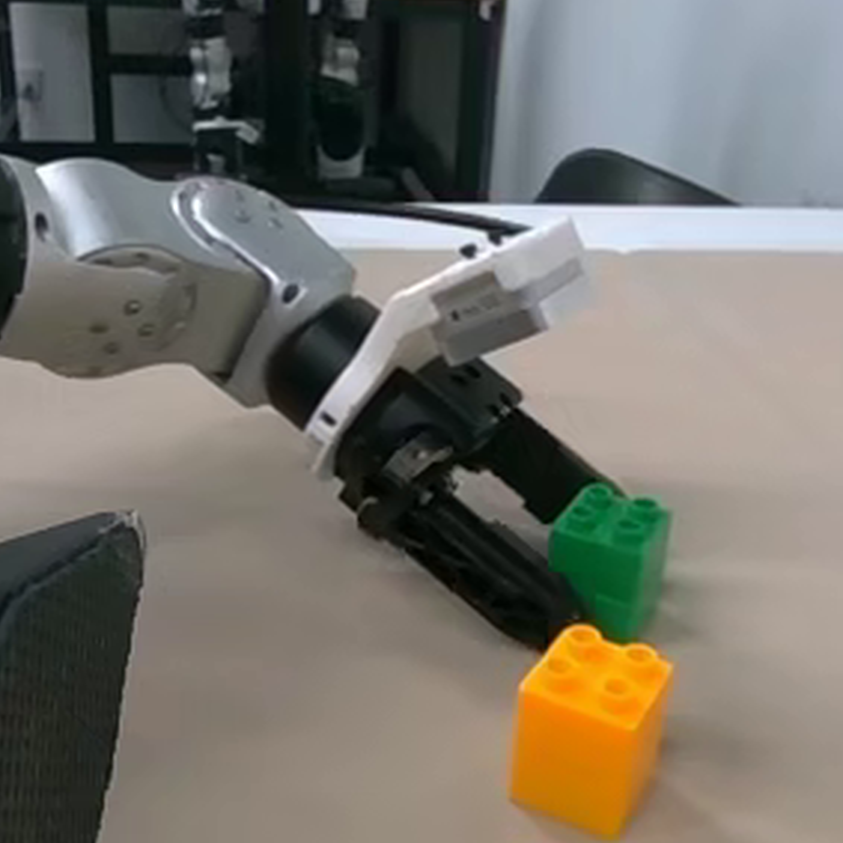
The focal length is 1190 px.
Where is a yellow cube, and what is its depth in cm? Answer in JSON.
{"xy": [588, 734], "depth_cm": 28.1}
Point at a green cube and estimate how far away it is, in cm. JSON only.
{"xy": [609, 540], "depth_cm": 35.3}
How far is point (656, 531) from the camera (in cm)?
35.8
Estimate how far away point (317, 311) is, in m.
0.388
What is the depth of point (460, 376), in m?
0.374
